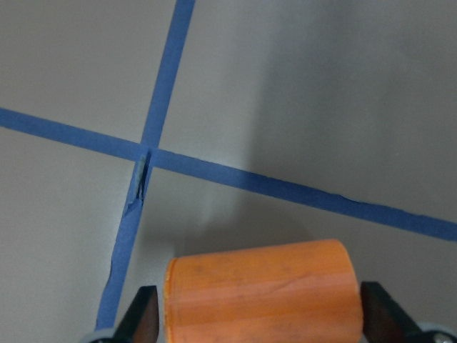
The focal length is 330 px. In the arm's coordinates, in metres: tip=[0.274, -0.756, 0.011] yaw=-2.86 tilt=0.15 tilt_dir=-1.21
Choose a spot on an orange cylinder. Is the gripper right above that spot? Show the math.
Orange cylinder: pixel (261, 281)
Going straight down, the gripper lands at: (256, 291)
Error right in the image ≈ 0.002 m
Error up in the image ≈ 0.011 m
Image right, in the arm's axes = (cos(yaw), sin(yaw)) = (cos(-2.86), sin(-2.86)) = (-0.961, -0.278)
Image up, in the arm's axes = (-sin(yaw), cos(yaw)) = (0.278, -0.961)
Move = error right × image right + error up × image up = 0.002 × (-0.961, -0.278) + 0.011 × (0.278, -0.961) = (0.001, -0.011) m
Target = tip + move = (0.274, -0.756) + (0.001, -0.011) = (0.275, -0.767) m
Distance to move = √(0.001² + (-0.011)²) = 0.011 m
Lined up (within 0.02 m)? 0.011 < 0.02, so yes
